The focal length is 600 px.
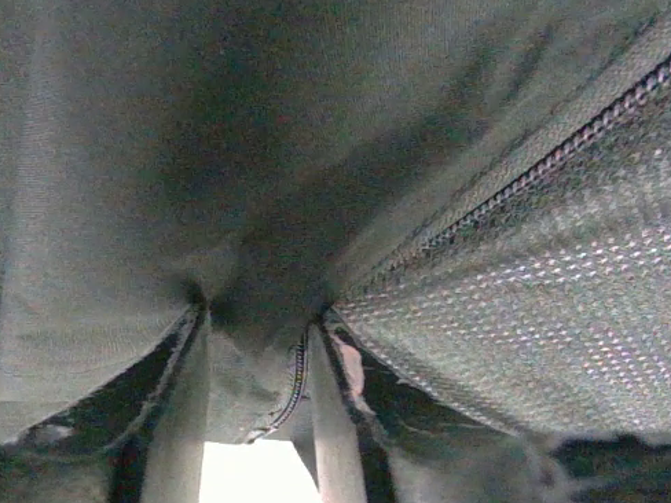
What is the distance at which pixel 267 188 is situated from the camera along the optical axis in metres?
0.109

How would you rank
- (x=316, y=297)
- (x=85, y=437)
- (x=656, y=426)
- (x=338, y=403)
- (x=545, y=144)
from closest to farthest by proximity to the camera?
(x=85, y=437) < (x=338, y=403) < (x=545, y=144) < (x=316, y=297) < (x=656, y=426)

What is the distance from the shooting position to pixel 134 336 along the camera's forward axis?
0.136 metres

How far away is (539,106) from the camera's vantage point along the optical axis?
0.105m

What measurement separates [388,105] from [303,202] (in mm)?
25

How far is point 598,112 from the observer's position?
10.5cm

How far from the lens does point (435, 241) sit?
4.90 inches

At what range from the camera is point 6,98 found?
3.71 inches

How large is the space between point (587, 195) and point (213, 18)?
0.244 feet

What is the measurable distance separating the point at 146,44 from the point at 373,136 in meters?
0.040

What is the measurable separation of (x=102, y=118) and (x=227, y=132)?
21 millimetres

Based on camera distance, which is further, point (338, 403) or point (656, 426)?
point (656, 426)

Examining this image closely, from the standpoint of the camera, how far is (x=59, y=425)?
0.071 metres

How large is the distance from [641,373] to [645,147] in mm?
63

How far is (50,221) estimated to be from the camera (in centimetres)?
11.0

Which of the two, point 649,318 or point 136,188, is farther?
point 649,318

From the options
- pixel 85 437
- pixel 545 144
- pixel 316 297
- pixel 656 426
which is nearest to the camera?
pixel 85 437

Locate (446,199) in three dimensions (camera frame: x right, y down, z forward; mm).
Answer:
(21, -10, 117)

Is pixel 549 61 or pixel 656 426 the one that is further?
pixel 656 426

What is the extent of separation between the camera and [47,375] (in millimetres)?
148

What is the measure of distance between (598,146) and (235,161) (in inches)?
2.50

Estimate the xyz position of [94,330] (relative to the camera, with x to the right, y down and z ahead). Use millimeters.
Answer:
(-56, 18, 132)

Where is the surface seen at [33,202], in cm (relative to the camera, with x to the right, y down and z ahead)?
(-5.8, -0.9, 10.7)
